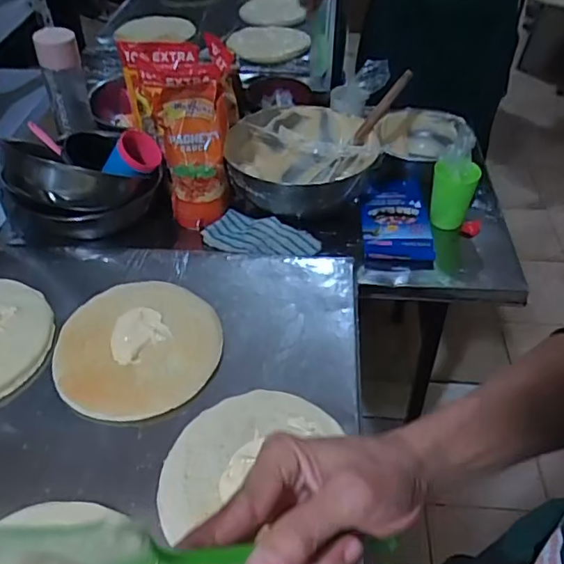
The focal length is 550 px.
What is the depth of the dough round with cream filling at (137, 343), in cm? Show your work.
Edges: (53, 350), (222, 350)
Actual span ≈ 21.0 cm
Apparent span = 222 - 53 = 169 px
Depth = focal length × actual span / apparent span = 550 × 21.0 / 169 = 68.3 cm
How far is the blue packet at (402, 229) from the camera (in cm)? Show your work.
Edges: (397, 180), (397, 267)
Actual span ≈ 15.5 cm
Apparent span = 267 - 180 = 87 px
Depth = focal length × actual span / apparent span = 550 × 15.5 / 87 = 98.0 cm
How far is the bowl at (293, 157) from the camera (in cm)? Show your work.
Edges: (223, 155), (379, 155)
Actual span ≈ 28.3 cm
Apparent span = 379 - 223 = 156 px
Depth = focal length × actual span / apparent span = 550 × 28.3 / 156 = 99.8 cm
